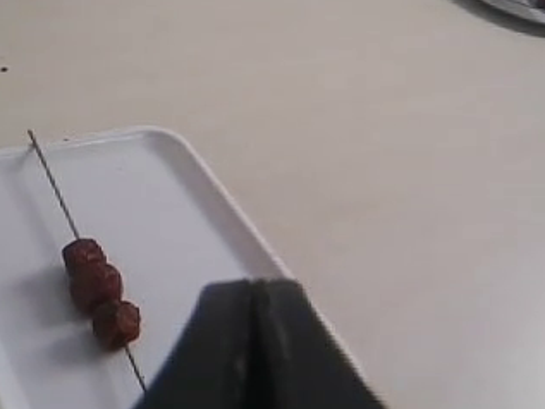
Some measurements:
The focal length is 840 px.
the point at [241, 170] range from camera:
616 millimeters.
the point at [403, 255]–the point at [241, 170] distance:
129 millimeters.
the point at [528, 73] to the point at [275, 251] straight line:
417 millimeters.
